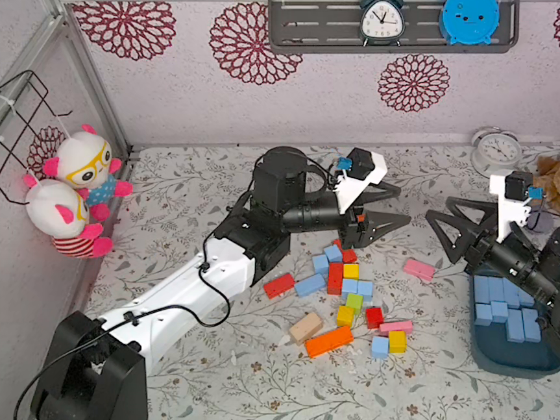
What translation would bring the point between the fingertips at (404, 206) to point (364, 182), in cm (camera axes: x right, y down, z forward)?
-6.5, -3.5, -8.6
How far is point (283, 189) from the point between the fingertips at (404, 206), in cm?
20.1
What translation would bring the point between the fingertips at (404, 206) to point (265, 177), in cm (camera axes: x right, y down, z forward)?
-19.0, -3.9, -12.1
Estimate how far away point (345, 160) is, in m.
0.614
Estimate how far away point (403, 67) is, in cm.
112.0
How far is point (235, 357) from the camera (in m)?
0.895
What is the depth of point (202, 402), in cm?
84.2
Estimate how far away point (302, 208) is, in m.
0.658
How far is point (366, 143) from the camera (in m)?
1.275
